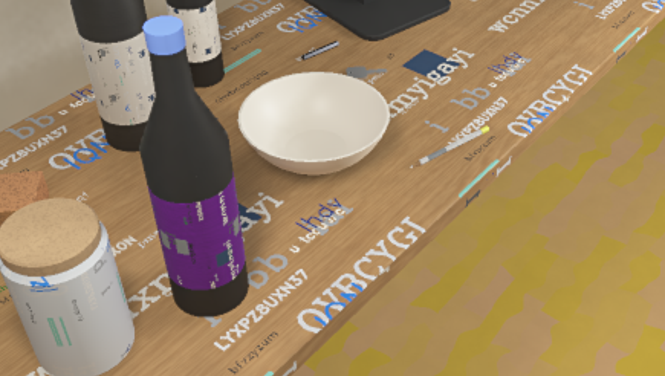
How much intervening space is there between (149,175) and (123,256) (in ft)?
0.65

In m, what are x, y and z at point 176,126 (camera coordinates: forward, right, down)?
(0.700, -0.126, -0.050)

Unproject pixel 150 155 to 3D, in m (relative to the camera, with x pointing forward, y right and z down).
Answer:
(0.716, -0.151, -0.027)

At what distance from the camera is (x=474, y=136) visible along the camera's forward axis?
1.03 m

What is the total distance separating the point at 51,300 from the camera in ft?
2.31

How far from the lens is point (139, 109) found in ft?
3.27

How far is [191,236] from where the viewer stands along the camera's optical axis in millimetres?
761

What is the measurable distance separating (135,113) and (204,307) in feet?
0.94

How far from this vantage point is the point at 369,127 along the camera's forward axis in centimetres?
102.1

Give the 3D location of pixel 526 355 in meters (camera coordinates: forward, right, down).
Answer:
(1.853, 0.431, 0.372)

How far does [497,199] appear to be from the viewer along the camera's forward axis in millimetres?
2243

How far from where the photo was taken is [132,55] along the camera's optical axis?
0.95 meters

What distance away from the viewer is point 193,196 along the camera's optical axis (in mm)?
731

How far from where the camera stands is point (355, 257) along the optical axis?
35.00 inches
